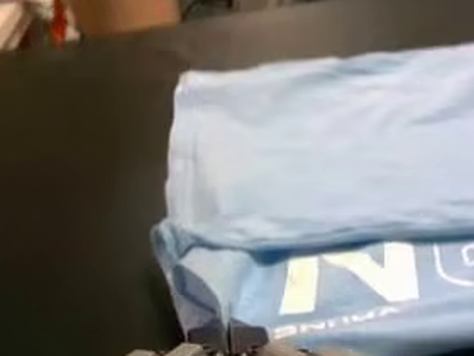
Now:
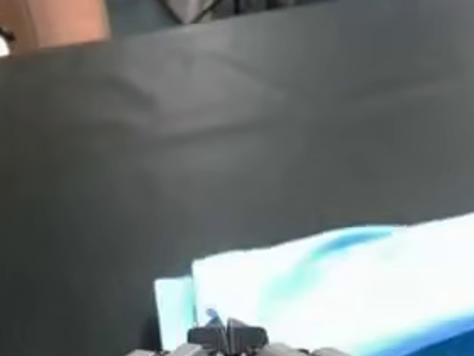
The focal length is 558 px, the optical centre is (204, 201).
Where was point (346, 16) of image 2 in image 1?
[371, 5]
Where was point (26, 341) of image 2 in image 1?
[72, 204]
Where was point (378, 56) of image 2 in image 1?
[391, 33]
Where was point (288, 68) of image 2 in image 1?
[311, 42]
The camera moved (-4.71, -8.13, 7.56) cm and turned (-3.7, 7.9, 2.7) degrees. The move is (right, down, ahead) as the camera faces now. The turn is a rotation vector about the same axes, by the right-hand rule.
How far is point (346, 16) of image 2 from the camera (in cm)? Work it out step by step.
Same point in image 1: (371, 5)
Lens distortion: small
Corrected for the turn = (371, 5) rotated by (3.7, -7.9, -2.7) degrees = (283, -36)
Disparity in x = 283 - 346 = -63 px
Pixels from centre = 283 - 204 = 79 px
Depth = (focal length * move right - pixels from centre * move ahead) / disparity = (558 * (-4.71) - 79 * 7.56) / (-63) = (-2628.18 - 597.24) / (-63) = -3225.42 / (-63) = 51.2 cm
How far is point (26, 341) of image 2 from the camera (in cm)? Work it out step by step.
Same point in image 1: (72, 204)
Lens distortion: small
Corrected for the turn = (72, 204) rotated by (3.7, -7.9, -2.7) degrees = (-13, 176)
Disparity in y = 176 - 341 = -165 px
Pixels from centre = 176 - 201 = -25 px
Depth = (focal length * move down - pixels from centre * move ahead) / disparity = (558 * (-8.13) - (-25) * 7.56) / (-165) = (-4536.54 - (-189)) / (-165) = -4347.54 / (-165) = 26.3 cm
